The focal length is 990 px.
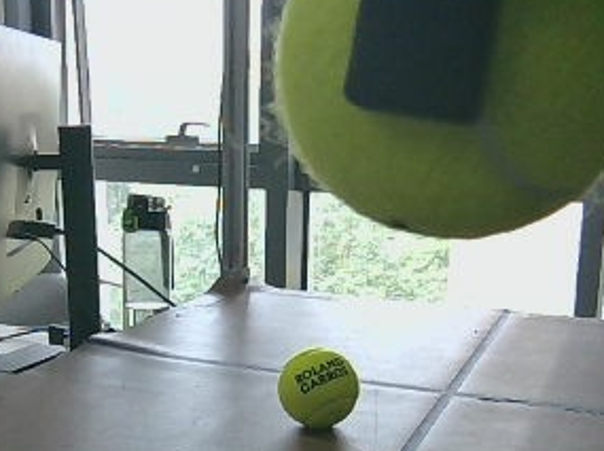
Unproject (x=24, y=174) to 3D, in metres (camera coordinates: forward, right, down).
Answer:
(1.202, -0.340, -0.063)

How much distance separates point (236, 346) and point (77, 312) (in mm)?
233

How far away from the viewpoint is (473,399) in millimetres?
917

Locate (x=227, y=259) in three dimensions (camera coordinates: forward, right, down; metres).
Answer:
(1.377, -0.104, 0.047)

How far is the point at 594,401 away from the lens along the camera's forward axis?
921 mm

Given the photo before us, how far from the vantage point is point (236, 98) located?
134.2 cm

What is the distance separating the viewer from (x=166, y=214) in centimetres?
137.4

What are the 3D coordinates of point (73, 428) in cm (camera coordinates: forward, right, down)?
(79.9, -19.0, 16.9)

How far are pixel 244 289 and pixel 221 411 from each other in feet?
1.76

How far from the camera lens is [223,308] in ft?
4.17

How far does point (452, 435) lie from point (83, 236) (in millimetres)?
566

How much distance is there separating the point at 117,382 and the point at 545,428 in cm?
39.8

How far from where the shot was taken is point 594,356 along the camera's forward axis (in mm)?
1081

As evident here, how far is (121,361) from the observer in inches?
39.62

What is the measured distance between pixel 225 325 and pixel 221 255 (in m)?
0.22

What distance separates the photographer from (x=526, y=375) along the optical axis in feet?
3.27

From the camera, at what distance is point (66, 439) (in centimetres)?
77.0
